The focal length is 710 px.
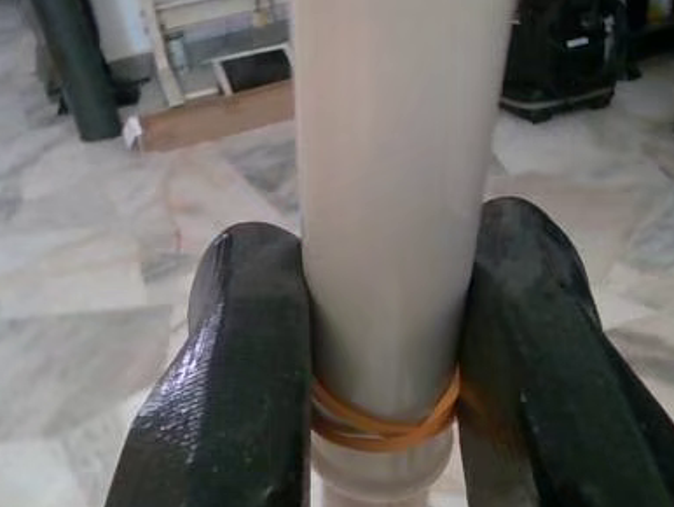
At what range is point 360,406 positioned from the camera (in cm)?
8.8

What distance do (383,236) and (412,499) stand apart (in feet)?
0.174

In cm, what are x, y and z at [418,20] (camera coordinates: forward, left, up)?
(6.1, -0.7, 2.0)

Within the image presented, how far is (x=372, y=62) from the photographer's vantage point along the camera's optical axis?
2.49 inches

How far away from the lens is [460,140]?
7.0 cm

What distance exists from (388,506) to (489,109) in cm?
6.3

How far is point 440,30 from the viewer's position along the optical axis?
0.062 meters

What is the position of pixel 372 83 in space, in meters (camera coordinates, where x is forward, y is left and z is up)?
(0.064, -0.003, 0.015)

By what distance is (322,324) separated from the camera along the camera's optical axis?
84 millimetres

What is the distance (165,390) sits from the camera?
0.239ft

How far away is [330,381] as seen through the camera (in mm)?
87

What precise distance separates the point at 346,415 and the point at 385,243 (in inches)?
0.97

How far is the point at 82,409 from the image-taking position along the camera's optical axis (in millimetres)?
1160

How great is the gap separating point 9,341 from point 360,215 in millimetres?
1398

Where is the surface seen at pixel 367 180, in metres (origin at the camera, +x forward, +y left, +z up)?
(0.071, -0.003, 0.007)

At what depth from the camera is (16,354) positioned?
1.292m
